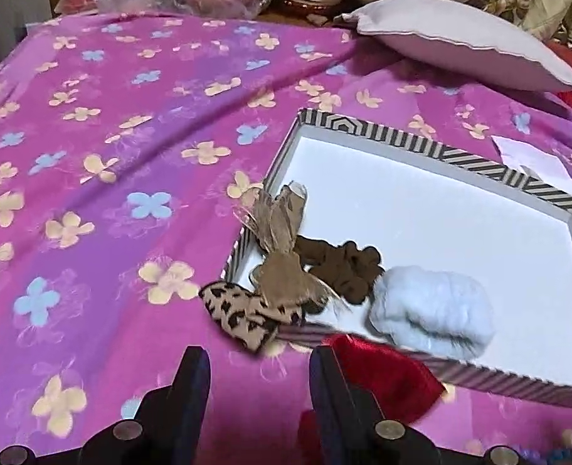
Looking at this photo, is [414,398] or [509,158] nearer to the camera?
[414,398]

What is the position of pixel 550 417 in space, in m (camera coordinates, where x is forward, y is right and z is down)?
(0.214, 0.203, 0.133)

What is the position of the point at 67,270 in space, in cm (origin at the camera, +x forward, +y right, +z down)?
(26.0, -16.6, 2.7)

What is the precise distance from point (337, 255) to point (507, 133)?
37.6 cm

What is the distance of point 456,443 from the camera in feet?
0.670

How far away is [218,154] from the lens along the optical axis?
1.197 feet

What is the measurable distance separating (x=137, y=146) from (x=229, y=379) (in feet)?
0.764

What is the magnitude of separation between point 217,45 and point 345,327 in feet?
1.580

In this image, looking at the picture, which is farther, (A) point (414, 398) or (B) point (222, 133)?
(B) point (222, 133)

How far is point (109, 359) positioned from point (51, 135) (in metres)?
0.295

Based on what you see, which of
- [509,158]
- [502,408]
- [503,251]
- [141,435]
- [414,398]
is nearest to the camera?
[141,435]

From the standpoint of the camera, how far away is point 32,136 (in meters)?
0.375

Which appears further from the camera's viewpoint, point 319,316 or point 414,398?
point 319,316

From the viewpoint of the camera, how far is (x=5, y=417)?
0.179 metres

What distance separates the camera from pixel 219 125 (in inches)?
15.52

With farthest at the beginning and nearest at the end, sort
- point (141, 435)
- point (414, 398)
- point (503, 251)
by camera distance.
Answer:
1. point (503, 251)
2. point (414, 398)
3. point (141, 435)

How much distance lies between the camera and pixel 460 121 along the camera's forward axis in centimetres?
46.9

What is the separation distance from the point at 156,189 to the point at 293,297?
184 mm

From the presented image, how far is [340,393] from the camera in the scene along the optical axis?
9.3cm

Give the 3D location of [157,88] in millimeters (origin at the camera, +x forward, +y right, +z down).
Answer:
(453, -162, -187)

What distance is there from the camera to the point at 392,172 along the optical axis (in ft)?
1.204

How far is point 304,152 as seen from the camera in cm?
37.2

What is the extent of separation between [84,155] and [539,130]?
0.609 metres
